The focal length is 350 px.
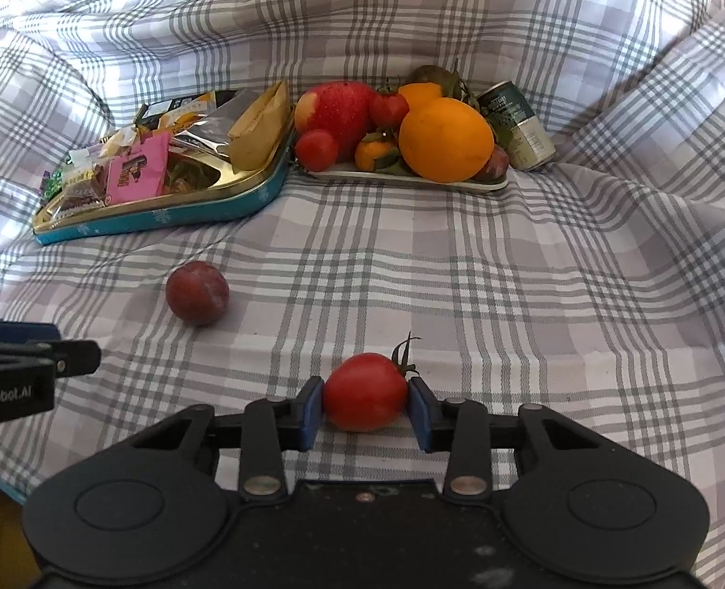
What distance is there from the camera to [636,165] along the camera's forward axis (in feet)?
0.772

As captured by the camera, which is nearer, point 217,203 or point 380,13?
point 217,203

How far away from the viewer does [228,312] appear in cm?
20.4

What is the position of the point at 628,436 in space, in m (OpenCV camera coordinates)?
(0.144, 0.077, 0.141)

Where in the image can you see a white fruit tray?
(406, 178)

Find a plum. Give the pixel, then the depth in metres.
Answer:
(197, 292), 0.184 metres

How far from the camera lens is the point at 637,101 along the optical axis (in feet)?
0.708

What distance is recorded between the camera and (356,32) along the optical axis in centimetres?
30.8

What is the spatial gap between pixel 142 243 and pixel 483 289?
26.3cm

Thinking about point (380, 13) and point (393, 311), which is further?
point (380, 13)

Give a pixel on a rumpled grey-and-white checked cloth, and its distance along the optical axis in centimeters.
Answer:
(453, 282), 21.5 centimeters

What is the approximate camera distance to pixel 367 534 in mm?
45

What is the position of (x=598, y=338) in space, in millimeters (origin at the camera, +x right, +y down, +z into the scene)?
(145, 27, 182)

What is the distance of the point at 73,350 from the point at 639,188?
1.244 feet

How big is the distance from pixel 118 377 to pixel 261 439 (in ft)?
0.534

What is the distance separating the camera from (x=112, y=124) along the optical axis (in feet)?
1.218

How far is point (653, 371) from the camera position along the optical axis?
16.1cm

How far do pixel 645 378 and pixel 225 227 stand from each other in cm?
31.1

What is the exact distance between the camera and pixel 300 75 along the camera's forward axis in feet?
1.161

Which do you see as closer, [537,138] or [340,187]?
[340,187]

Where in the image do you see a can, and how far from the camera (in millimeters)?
(519, 126), 305 millimeters
